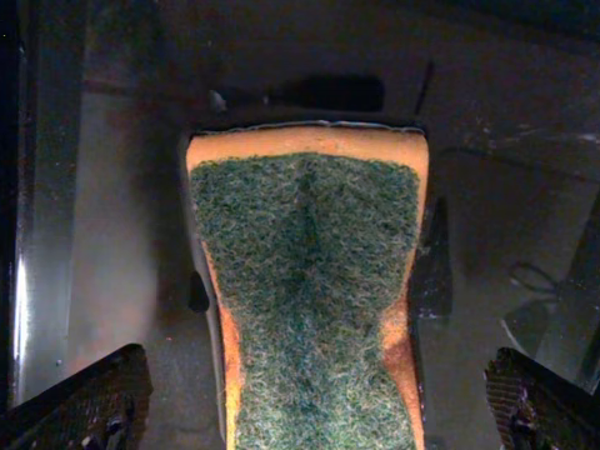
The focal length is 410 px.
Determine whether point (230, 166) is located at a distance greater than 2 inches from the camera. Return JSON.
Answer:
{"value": true}
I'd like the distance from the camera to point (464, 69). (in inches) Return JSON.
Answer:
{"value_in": 3.9}
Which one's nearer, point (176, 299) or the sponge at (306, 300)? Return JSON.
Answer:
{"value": "sponge at (306, 300)"}
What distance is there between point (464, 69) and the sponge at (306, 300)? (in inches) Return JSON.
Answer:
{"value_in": 2.7}
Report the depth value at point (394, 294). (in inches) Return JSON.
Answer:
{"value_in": 3.6}
